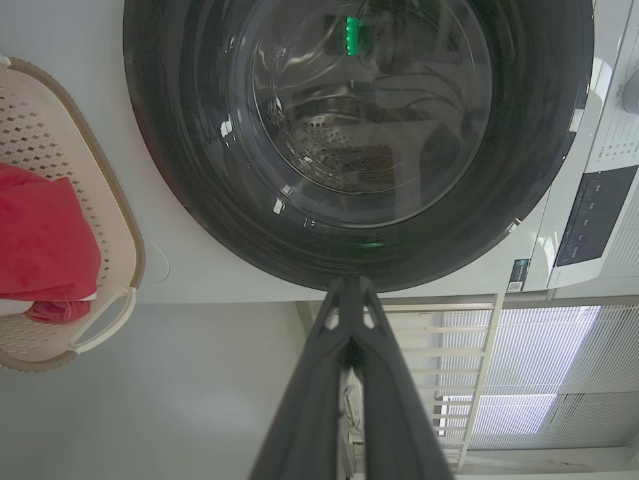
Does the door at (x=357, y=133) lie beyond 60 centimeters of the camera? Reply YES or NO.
NO.
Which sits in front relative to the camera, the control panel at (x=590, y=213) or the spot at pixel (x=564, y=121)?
spot at pixel (x=564, y=121)
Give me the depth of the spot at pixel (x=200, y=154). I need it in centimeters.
39.4
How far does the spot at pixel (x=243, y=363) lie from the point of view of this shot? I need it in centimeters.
107.6
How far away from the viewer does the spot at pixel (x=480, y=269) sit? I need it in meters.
0.466
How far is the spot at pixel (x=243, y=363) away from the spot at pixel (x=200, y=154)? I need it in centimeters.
85.1
